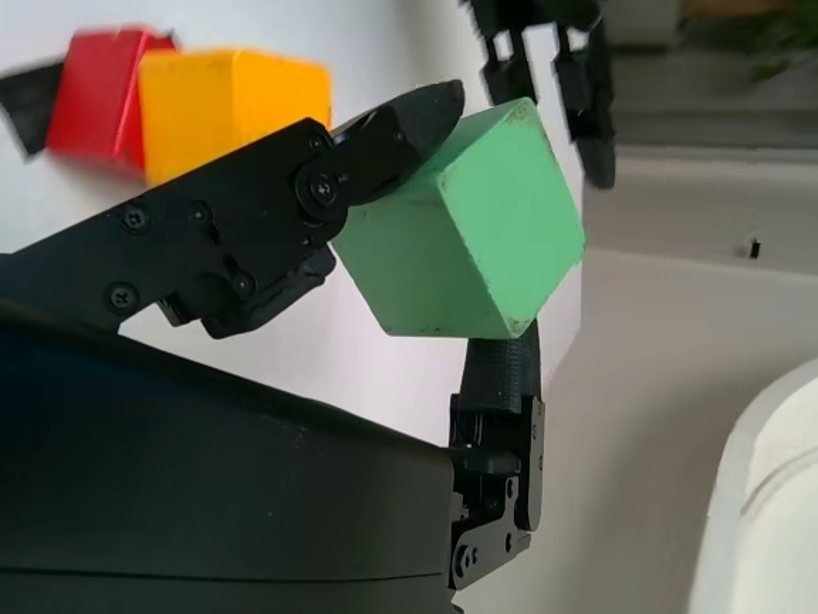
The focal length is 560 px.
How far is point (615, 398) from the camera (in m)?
1.213
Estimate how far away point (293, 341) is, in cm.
37.2
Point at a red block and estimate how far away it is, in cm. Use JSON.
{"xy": [95, 127], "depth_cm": 20.3}
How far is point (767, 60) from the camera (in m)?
1.796
